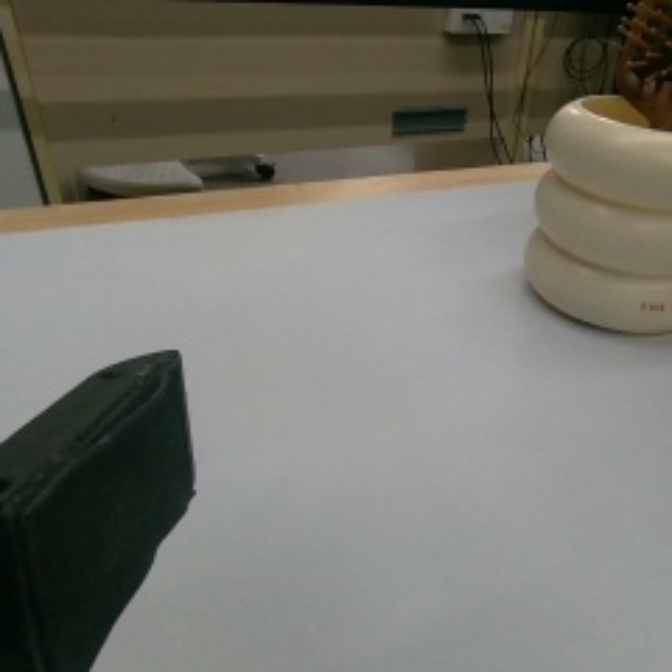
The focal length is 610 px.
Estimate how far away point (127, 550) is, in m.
0.071
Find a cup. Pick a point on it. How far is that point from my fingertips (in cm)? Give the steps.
Where the fingertips would meet: pixel (464, 371), depth: about 11.2 cm
Cup: pixel (642, 211), depth: about 27.7 cm
Forward = object depth - fingertip depth = 27.7 - 11.2 = 16.5 cm
Right of the fingertips: about 9.7 cm
Down from the fingertips: about -6.3 cm
Straight-line distance = sqrt(forward^2 + right^2 + down^2) = sqrt(16.5^2 + 9.7^2 + (-6.3)^2) = 20.2 cm
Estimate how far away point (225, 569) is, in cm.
18.3
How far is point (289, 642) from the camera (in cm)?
16.6
